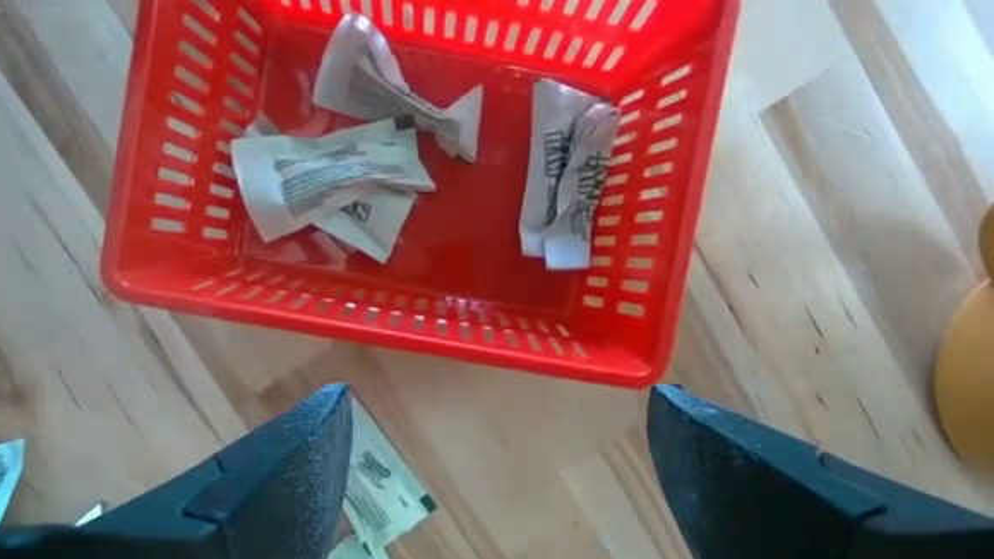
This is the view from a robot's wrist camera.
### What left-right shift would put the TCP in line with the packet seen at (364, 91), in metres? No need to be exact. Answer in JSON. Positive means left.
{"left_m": 0.04}

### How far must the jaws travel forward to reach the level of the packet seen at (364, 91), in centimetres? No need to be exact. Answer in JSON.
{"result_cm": 10}

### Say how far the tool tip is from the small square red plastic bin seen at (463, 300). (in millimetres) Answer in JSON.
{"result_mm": 95}

